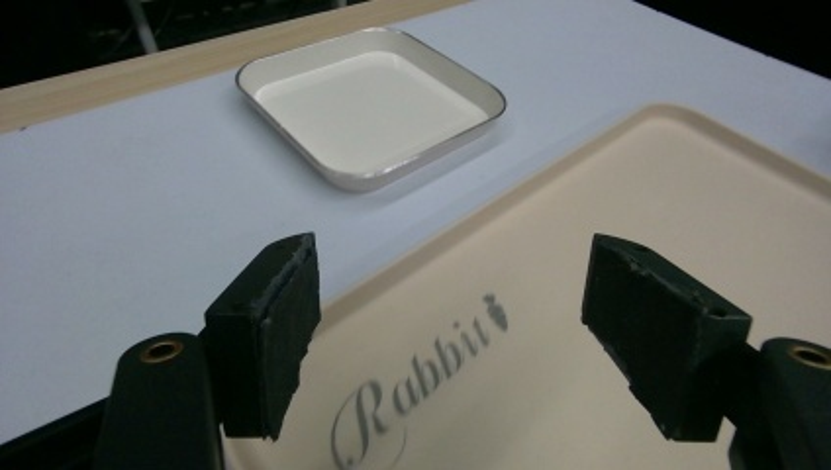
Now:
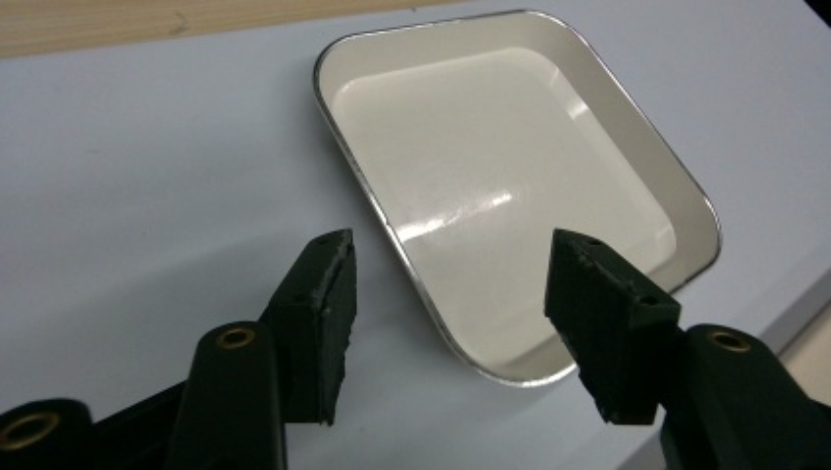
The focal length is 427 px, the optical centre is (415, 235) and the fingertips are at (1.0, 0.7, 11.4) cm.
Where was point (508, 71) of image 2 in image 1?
[368, 66]
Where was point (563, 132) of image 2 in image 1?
[413, 88]
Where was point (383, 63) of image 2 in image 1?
[282, 74]
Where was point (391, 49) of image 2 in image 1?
[284, 64]
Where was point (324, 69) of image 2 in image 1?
[244, 80]
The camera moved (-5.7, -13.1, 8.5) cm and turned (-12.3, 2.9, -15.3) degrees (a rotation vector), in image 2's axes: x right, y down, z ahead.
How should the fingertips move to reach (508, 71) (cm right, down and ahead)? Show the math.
Same point in image 1: (368, 66)
Lens distortion: small
Corrected for the turn = (368, 66) rotated by (12.3, -2.9, 15.3) degrees = (405, -63)
Parallax in y = -63 - 71 = -134 px
Pixels from centre = -63 - 235 = -298 px
Depth = (focal length * move down - pixels from centre * move ahead) / parallax = (427 * (-13.1) - (-298) * 8.5) / (-134) = (-5593.7 - (-2533)) / (-134) = -3060.7 / (-134) = 22.8 cm
Right of the camera = (x - centre x) * depth / focal length = (508 - 415) * 22.8 / 427 = 5.0 cm
Down from the camera = (y - centre y) * depth / focal length = (71 - 235) * 22.8 / 427 = -8.8 cm
Offset = (right, down, depth) - fingertips = (5.0, -8.8, 22.8) - (1.0, 0.7, 11.4) = (4.0, -9.5, 11.4) cm
Would closing now pinch that exact spot? no
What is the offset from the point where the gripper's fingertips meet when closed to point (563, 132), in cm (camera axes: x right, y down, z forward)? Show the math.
Same point in image 1: (413, 88)
Lens distortion: small
Corrected for the turn = (413, 88) rotated by (12.3, -2.9, 15.3) degrees = (446, -21)
Parallax in y = -21 - 132 = -153 px
Pixels from centre = -21 - 235 = -256 px
Depth = (focal length * move down - pixels from centre * move ahead) / parallax = (427 * (-13.1) - (-256) * 8.5) / (-153) = (-5593.7 - (-2176)) / (-153) = -3417.7 / (-153) = 22.3 cm
Right of the camera = (x - centre x) * depth / focal length = (563 - 415) * 22.3 / 427 = 7.7 cm
Down from the camera = (y - centre y) * depth / focal length = (132 - 235) * 22.3 / 427 = -5.4 cm
Offset = (right, down, depth) - fingertips = (7.7, -5.4, 22.3) - (1.0, 0.7, 11.4) = (6.7, -6.1, 10.9) cm
Would closing now pinch that exact spot? no
